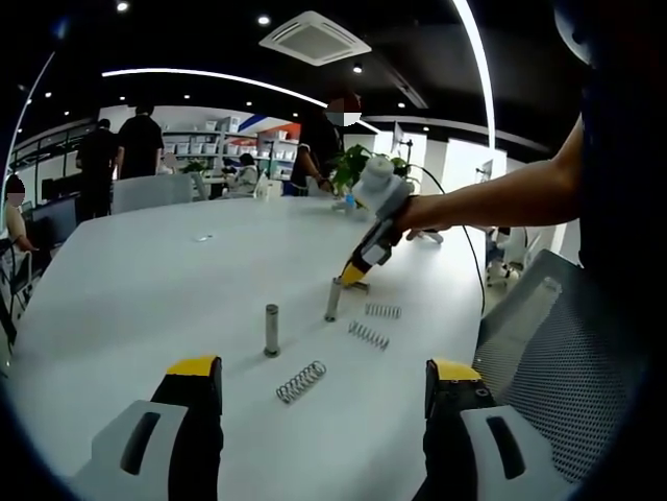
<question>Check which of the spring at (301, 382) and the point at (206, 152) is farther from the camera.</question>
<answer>point at (206, 152)</answer>
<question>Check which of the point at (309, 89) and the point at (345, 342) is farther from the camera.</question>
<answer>point at (309, 89)</answer>
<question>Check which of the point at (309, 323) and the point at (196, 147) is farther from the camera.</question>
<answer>point at (196, 147)</answer>
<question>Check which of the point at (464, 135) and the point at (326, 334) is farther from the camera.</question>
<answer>point at (464, 135)</answer>
